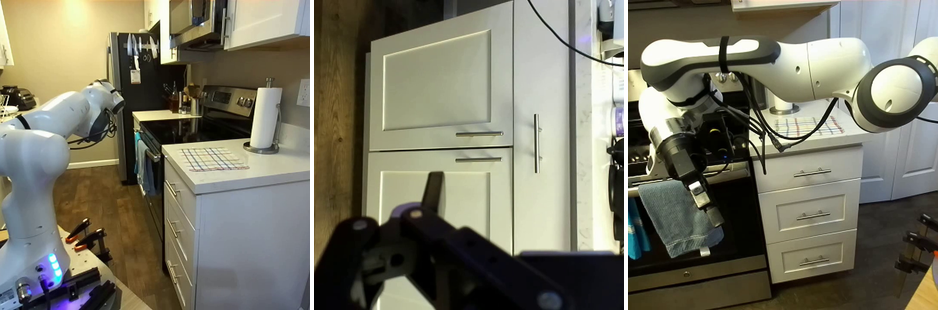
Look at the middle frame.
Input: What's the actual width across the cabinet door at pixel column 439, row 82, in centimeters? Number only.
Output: 41.4
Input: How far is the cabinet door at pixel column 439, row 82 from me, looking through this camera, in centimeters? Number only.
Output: 104.2
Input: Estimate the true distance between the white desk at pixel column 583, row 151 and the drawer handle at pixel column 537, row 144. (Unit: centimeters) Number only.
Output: 11.4
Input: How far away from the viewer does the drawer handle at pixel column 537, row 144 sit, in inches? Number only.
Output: 32.2
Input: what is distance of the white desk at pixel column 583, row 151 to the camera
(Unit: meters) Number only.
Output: 0.775
